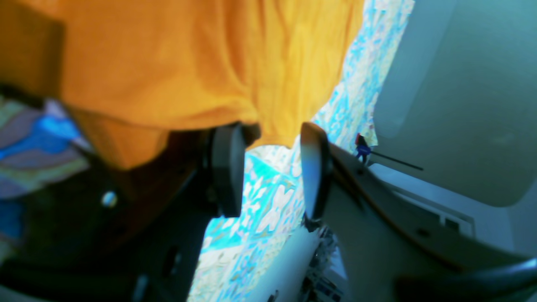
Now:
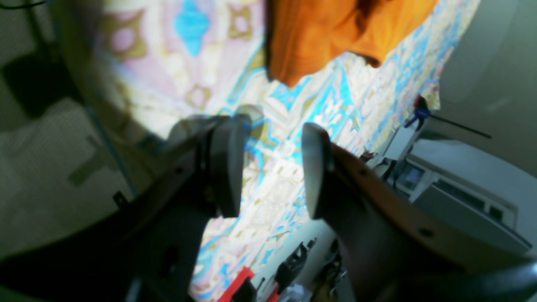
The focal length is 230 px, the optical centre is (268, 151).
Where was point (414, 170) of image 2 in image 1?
hidden
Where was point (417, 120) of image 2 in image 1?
[361, 156]
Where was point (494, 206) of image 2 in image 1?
[449, 218]
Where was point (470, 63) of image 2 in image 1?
[395, 104]
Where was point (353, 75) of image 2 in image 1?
[264, 153]
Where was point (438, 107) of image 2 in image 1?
[376, 143]
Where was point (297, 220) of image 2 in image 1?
[240, 292]
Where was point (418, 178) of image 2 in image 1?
hidden
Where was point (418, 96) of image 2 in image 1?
[358, 135]
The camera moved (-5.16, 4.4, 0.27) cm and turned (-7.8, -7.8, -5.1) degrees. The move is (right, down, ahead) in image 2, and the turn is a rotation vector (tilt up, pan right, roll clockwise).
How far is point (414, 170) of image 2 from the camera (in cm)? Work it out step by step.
Match in image 1: hidden, so can't triangulate
Depth by eye ≈ 314.5 cm
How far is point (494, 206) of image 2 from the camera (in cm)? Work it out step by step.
Match in image 1: (449, 218)
Lens distortion: small
Corrected for the turn = (449, 218) rotated by (7.8, 7.8, 5.1) degrees = (491, 210)
Parallax in y = 210 - 206 = 4 px, too small to triangulate
Depth by eye ≈ 264.3 cm
